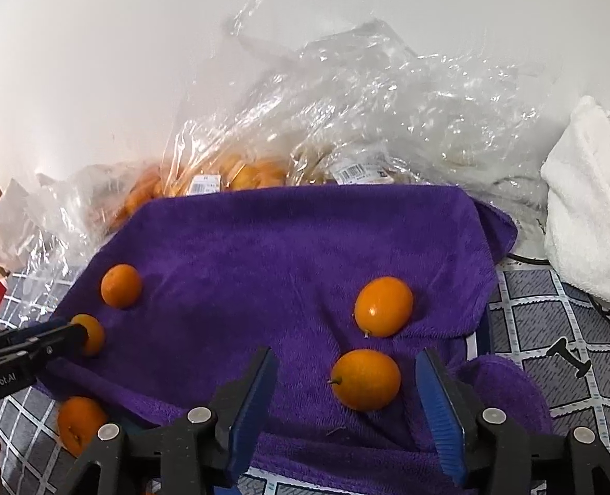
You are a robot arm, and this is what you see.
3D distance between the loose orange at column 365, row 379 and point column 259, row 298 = 11 centimeters
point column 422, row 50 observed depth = 29 centimeters
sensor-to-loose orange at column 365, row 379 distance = 13 centimeters
